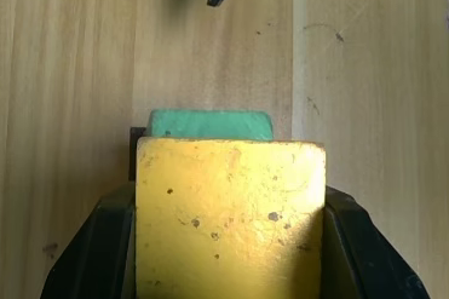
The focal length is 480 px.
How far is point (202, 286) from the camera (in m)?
0.103
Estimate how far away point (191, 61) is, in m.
0.237
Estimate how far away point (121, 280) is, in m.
0.084
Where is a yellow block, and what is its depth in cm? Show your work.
Position in the image: (229, 210)
Endpoints: (137, 226), (321, 231)
Apparent size = √((321 - 137)² + (231 - 226)²) = 184 px
Real size ≈ 4.0 cm
Distance from the camera = focal length · real size / apparent size = 480 · 4.0 / 184 = 10.4 cm
